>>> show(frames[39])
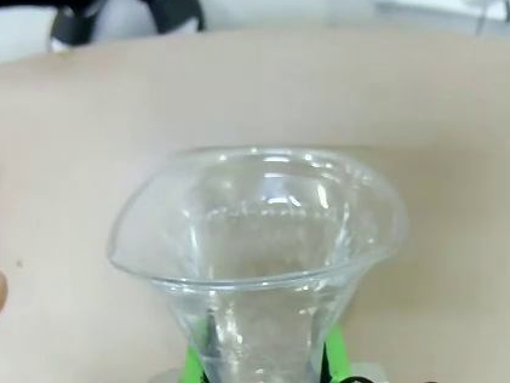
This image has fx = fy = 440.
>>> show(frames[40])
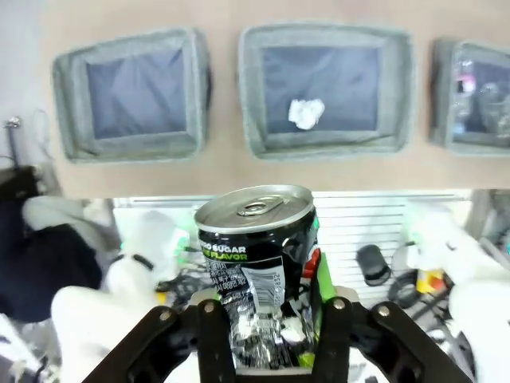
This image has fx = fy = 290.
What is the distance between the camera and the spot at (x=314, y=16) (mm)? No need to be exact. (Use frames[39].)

Looks like 926 mm.

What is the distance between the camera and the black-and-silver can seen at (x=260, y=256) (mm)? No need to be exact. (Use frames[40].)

About 105 mm from the camera.

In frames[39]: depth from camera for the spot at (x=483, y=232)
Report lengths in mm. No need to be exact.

Roughly 171 mm.

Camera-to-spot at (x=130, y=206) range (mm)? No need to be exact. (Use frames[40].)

Roughly 765 mm.

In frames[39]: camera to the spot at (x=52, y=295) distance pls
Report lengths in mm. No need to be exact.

195 mm or so.

